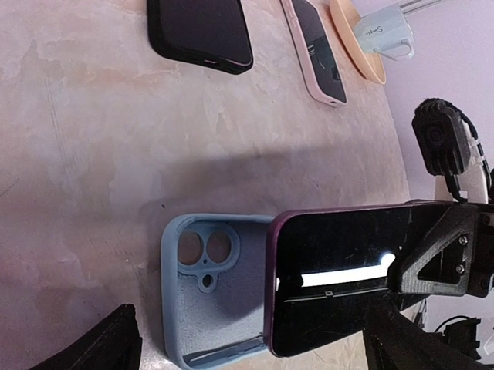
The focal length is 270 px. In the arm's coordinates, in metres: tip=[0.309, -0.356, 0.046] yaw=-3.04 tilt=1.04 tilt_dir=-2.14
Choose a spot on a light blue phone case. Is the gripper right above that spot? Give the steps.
Light blue phone case: pixel (202, 297)
Spot straight below the gripper: (195, 308)
Error right in the image ≈ 0.005 m
Error up in the image ≈ 0.006 m
Image right, in the arm's axes = (cos(yaw), sin(yaw)) = (cos(-3.04), sin(-3.04)) = (-0.995, -0.101)
Image up, in the arm's axes = (-sin(yaw), cos(yaw)) = (0.101, -0.995)
Move = error right * image right + error up * image up = 0.005 * (-0.995, -0.101) + 0.006 * (0.101, -0.995) = (-0.004, -0.006) m
Goal = tip + move = (0.309, -0.356) + (-0.004, -0.006) = (0.305, -0.362) m
Distance to move = sqrt((-0.004)^2 + (-0.006)^2) = 0.007 m
Lined up (within 0.02 m)? 0.007 < 0.02, so yes
